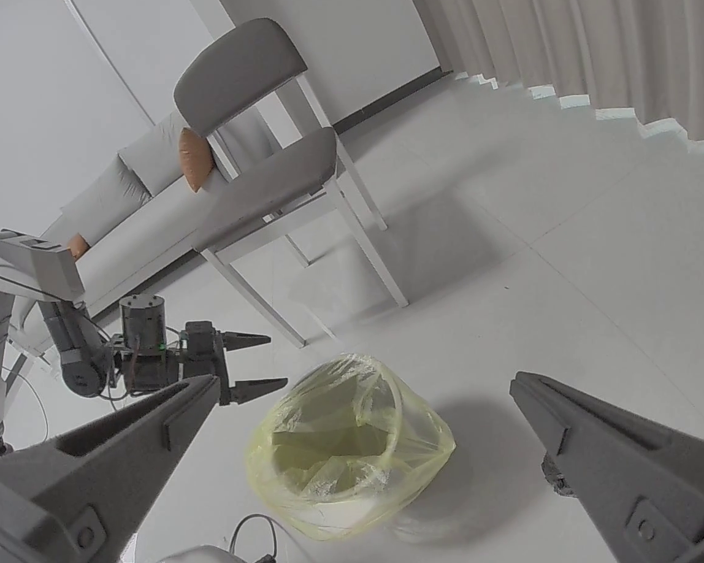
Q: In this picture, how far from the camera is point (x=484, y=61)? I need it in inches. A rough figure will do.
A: 58 inches
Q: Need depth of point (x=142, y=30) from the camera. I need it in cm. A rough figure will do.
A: 152 centimeters
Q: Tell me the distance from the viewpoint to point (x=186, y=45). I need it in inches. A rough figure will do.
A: 65 inches
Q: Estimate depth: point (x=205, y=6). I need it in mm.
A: 1022 millimeters
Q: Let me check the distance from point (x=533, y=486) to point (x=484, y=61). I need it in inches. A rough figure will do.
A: 77 inches
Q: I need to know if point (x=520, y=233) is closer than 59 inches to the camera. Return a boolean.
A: true
